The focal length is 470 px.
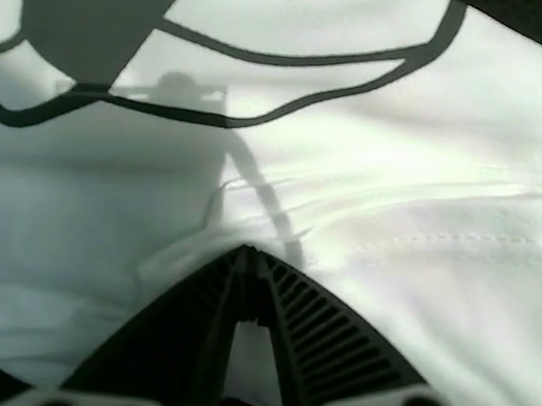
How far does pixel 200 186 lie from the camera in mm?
118

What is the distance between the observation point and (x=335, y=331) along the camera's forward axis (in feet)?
0.327

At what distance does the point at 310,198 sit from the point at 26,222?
7.1 centimetres

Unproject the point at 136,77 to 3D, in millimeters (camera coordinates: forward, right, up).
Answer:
(111, -32, 30)

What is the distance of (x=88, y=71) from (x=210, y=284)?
0.058 metres

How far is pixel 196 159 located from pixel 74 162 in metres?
0.029

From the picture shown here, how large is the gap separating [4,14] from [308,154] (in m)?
0.077

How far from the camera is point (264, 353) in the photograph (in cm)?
12.6

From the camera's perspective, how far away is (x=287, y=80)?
114mm

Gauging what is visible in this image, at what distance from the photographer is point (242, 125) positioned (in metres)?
0.115

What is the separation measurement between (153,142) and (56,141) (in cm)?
2.3

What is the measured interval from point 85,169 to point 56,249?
0.85 inches

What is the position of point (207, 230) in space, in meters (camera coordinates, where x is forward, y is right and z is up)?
(0.120, -0.016, -0.007)

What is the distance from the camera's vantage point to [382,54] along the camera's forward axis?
0.115 metres

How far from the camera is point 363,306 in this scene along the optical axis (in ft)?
0.417

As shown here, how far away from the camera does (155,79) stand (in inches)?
4.36

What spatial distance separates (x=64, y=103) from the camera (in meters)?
0.109

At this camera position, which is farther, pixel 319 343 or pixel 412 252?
pixel 412 252

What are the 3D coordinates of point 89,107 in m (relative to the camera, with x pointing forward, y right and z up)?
(0.110, -0.043, 0.022)
